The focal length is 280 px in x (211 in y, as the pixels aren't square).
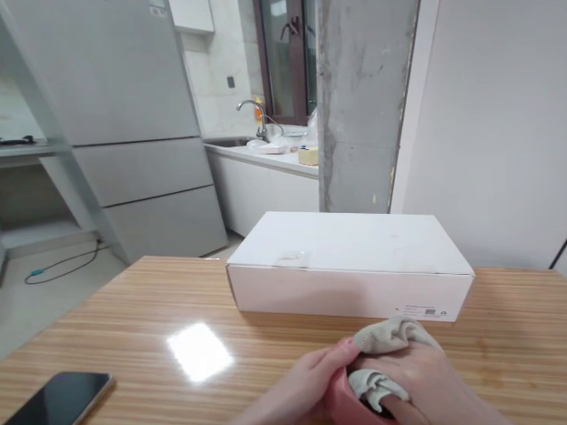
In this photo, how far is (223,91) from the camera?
7.934 ft

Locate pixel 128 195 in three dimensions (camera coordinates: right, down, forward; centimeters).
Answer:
(-73.6, -10.7, 152.0)

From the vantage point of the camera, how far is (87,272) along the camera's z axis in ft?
6.538

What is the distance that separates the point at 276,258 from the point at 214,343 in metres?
0.182

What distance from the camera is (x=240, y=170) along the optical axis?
1.566 meters

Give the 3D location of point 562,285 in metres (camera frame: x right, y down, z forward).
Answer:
(0.522, 0.183, 0.456)

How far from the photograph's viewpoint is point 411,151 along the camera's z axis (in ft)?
2.174

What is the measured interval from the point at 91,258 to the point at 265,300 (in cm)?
209.8

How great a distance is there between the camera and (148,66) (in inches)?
49.61

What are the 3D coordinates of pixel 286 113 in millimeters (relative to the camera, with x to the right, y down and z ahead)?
(42, -1012, 2224)

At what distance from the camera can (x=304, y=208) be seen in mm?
1370

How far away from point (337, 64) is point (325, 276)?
2.109ft

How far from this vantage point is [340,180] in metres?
0.810

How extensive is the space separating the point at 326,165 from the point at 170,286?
0.566m

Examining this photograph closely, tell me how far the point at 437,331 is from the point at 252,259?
0.310 m

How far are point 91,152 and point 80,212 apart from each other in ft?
3.396

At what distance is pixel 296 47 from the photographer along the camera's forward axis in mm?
1664

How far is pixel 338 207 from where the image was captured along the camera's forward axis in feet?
2.855
